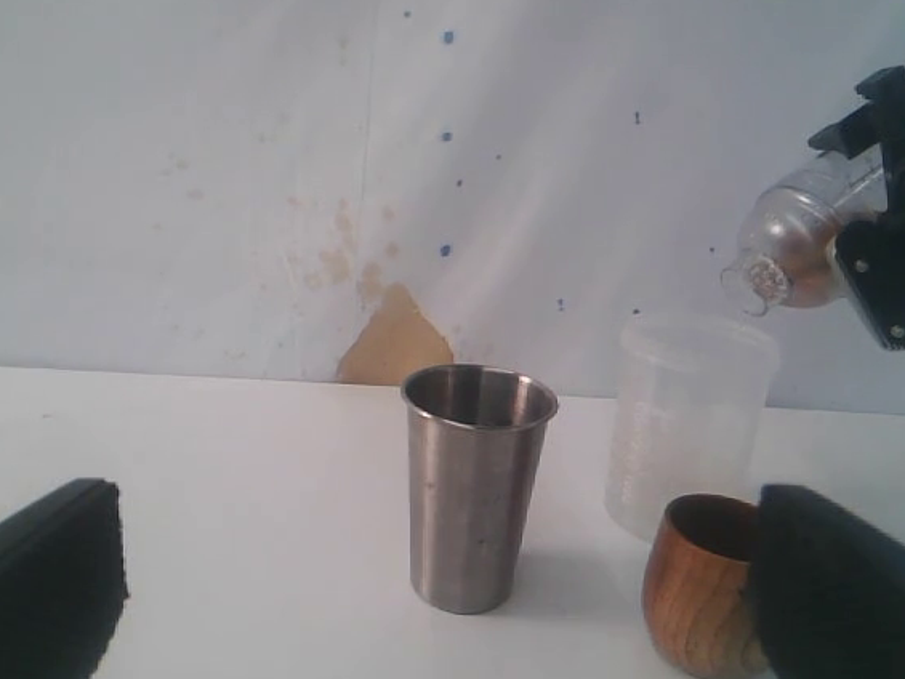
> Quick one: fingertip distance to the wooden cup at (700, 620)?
approx 32.6 cm
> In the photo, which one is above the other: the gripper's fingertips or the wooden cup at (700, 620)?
the gripper's fingertips
